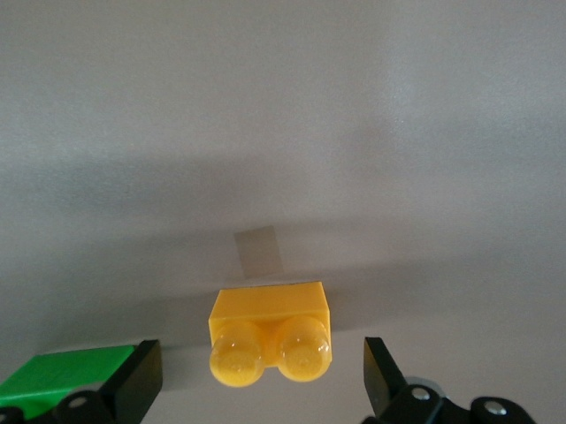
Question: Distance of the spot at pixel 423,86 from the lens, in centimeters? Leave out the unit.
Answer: 19.6

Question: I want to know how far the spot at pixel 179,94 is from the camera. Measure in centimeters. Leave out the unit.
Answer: 19.3

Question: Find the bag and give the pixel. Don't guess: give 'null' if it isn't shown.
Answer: null

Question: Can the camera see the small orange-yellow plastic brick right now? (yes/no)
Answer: yes

